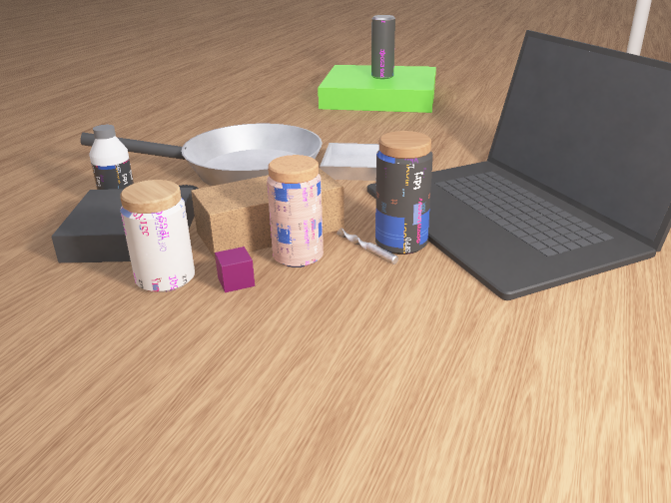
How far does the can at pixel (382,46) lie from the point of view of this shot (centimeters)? 140 cm
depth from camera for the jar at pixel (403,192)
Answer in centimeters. 77 cm
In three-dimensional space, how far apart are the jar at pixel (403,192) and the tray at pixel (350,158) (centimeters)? 37 cm
